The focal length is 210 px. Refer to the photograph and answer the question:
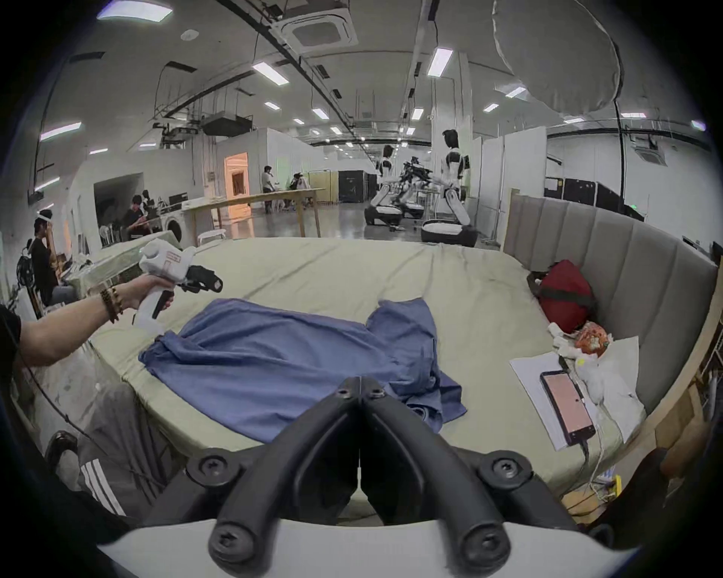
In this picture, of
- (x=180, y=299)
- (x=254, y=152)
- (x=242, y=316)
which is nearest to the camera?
(x=242, y=316)

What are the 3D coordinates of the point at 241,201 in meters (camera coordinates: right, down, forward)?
(-1.268, -0.931, 1.904)

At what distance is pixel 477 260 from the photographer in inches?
34.64

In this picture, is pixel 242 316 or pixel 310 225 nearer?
pixel 242 316

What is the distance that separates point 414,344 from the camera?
1.290 ft

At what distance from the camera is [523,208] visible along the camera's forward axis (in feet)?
2.60

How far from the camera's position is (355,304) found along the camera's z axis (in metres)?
0.55

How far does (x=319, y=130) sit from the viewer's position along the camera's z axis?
632.7 cm

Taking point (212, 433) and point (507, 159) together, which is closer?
point (212, 433)

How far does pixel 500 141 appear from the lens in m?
2.31

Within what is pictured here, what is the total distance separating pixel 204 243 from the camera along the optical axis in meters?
1.62

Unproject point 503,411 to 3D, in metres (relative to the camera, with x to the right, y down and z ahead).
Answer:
(0.227, 0.196, 0.257)

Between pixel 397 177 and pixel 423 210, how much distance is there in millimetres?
1486

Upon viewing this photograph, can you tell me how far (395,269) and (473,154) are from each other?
4.39 metres

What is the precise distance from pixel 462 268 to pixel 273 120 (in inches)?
339.31

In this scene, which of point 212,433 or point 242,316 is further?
point 242,316

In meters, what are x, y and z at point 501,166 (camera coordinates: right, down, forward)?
(2.140, -1.881, 2.446)

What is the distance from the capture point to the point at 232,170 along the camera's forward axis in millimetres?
5898

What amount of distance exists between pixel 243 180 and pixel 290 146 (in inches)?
83.20

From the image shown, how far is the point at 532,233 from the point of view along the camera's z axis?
73.1 cm

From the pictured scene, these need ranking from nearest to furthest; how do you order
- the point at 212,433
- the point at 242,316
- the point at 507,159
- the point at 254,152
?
1. the point at 212,433
2. the point at 242,316
3. the point at 507,159
4. the point at 254,152

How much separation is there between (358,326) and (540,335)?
46.0 centimetres

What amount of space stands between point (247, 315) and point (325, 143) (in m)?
8.15
